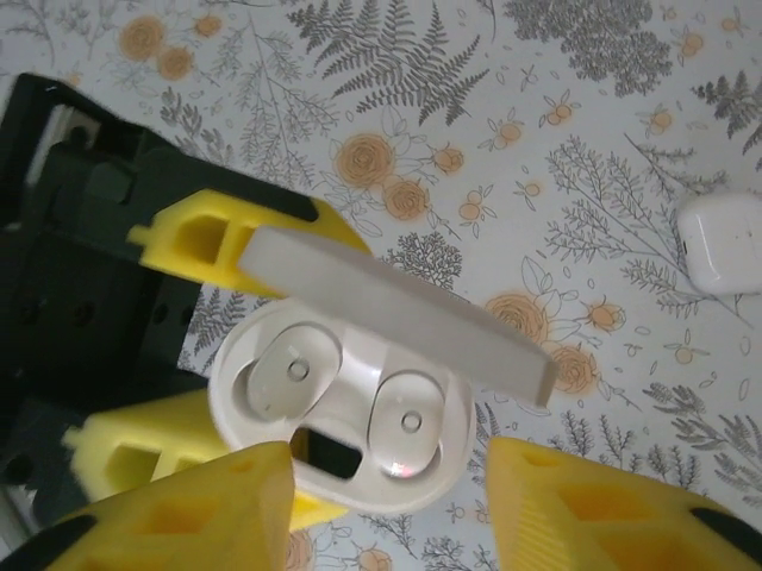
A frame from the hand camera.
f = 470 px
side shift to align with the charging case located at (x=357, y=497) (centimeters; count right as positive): -0.7
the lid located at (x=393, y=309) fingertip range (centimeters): 4.3
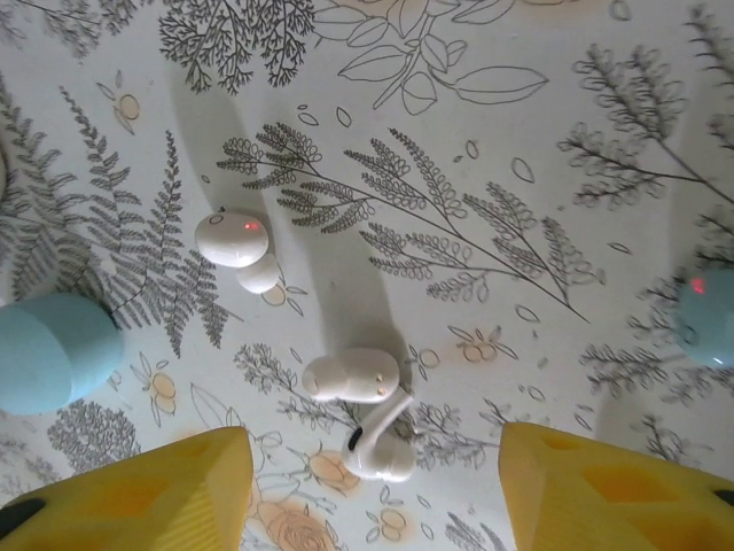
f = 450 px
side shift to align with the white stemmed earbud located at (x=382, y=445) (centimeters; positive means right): 0.3
